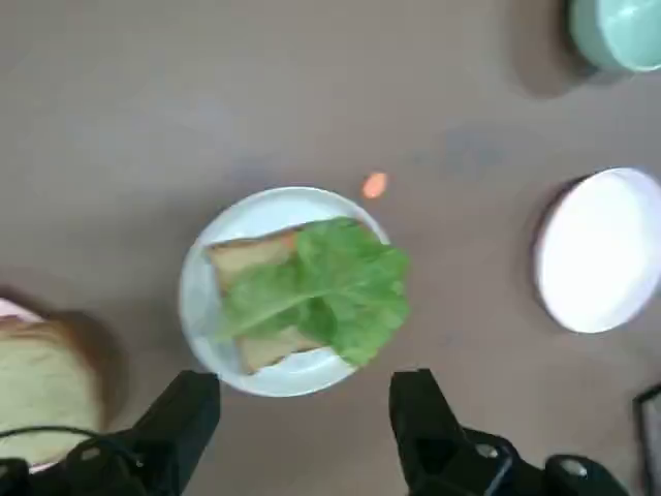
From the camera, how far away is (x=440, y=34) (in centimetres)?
35.4

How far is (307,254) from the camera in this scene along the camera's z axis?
1.040ft

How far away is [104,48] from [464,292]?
1.235ft

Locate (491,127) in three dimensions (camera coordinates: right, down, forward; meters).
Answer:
(0.152, -0.121, 0.385)

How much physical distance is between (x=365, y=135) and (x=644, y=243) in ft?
1.203

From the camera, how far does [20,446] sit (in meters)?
0.280

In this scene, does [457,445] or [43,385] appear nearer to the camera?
[457,445]

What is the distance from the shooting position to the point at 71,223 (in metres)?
0.299

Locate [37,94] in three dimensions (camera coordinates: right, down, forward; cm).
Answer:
(-20.8, -11.1, 27.9)

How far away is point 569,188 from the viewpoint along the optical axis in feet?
1.396

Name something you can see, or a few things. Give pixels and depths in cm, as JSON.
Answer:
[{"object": "green lettuce leaf", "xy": [321, 282], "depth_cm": 32.0}, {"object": "small white plate", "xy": [201, 311], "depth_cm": 32.3}, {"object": "small orange crumb", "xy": [374, 184], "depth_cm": 36.0}]

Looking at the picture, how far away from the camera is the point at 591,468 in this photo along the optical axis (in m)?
0.084

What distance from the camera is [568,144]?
16.33 inches

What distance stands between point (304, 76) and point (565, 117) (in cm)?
27.4

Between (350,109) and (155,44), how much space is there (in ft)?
0.518

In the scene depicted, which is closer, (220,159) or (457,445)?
(457,445)

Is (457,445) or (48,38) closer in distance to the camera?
(457,445)

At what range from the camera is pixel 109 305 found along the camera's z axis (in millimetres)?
318
